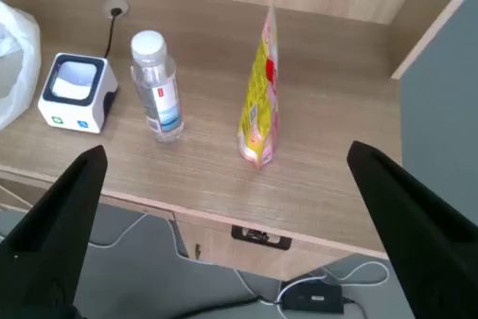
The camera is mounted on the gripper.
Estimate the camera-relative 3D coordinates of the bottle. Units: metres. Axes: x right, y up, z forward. -0.056, 0.122, 0.362
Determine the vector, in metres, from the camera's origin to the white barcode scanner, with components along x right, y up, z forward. -0.191, 0.139, 0.497
